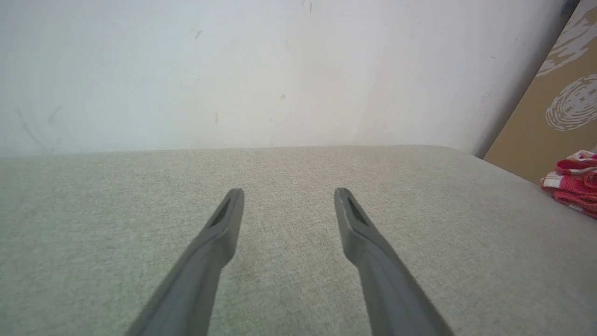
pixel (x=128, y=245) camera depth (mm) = 132
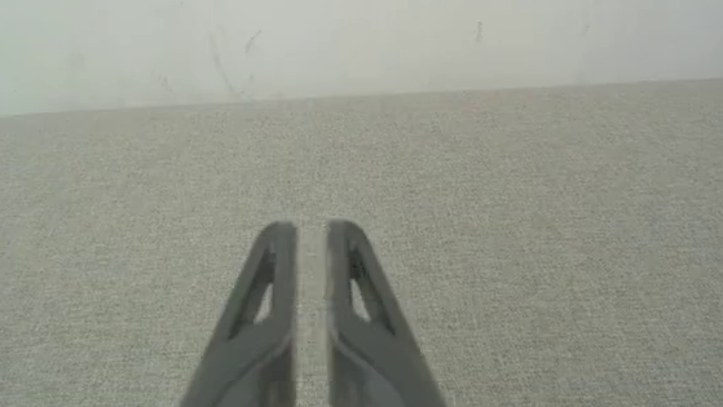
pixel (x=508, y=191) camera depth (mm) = 370
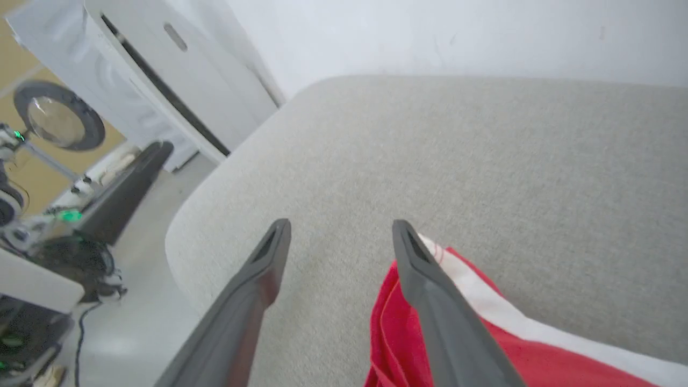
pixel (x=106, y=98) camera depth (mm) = 1314
